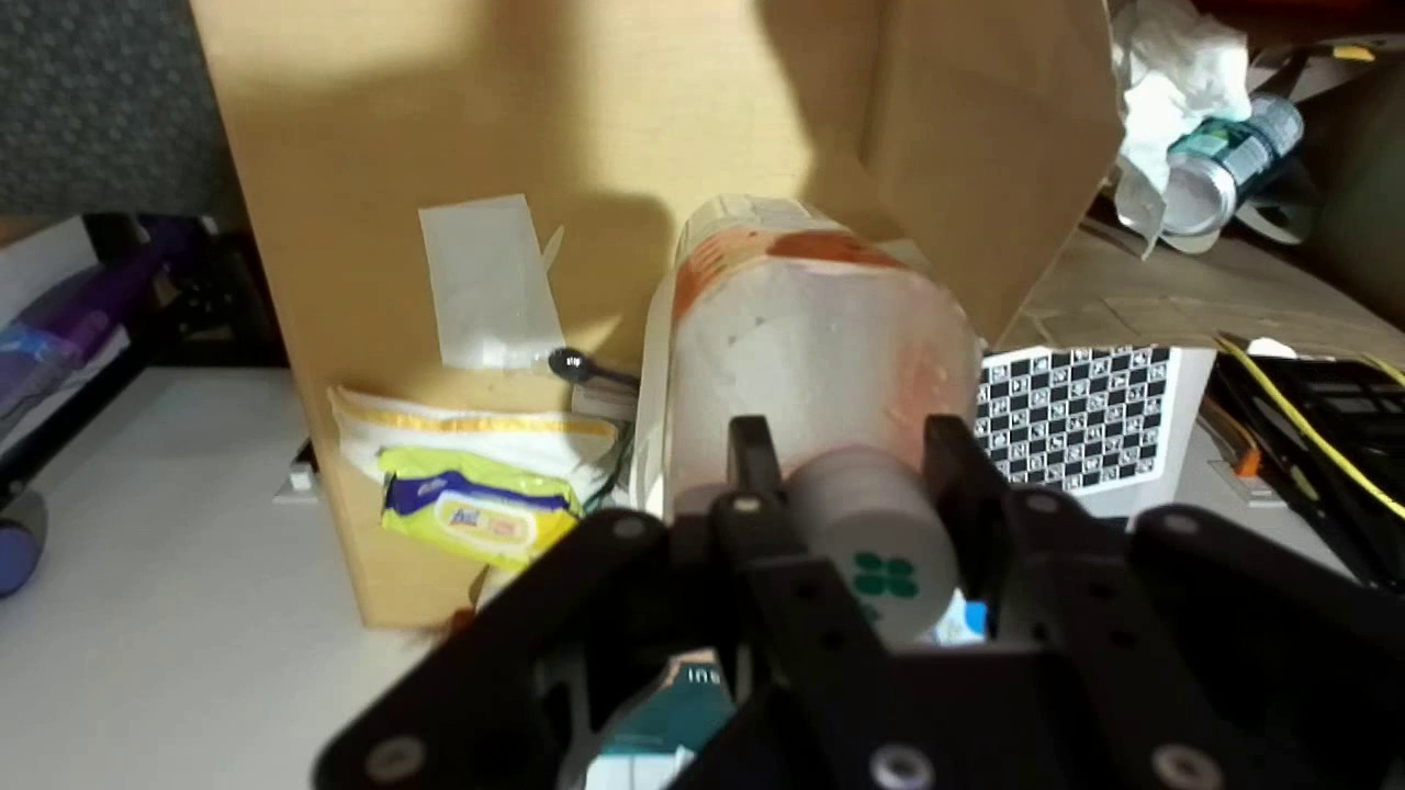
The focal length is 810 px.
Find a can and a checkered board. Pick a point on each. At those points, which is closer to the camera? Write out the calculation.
Can: pixel (1226, 155), depth ≈ 47.4 cm
Checkered board: pixel (1070, 404), depth ≈ 78.9 cm
Comparison: 47.4 < 78.9
Closer to the camera: can
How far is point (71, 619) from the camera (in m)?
0.998
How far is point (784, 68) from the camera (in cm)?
66.2
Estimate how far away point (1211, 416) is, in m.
1.398
